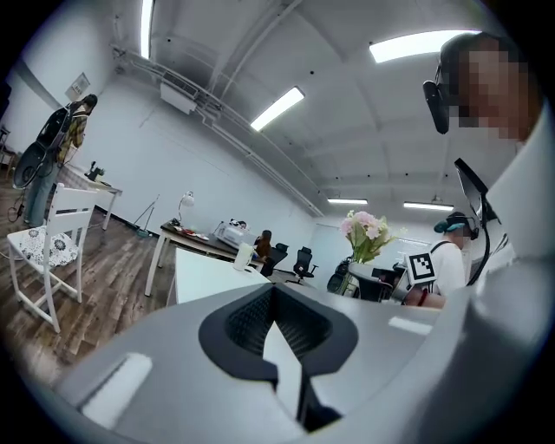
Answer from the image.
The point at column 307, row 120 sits 265 centimeters from the camera.
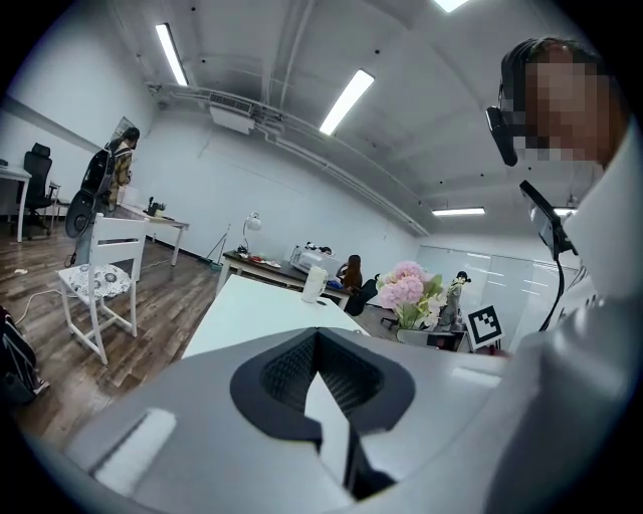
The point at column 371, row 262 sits 422 centimeters from the camera.
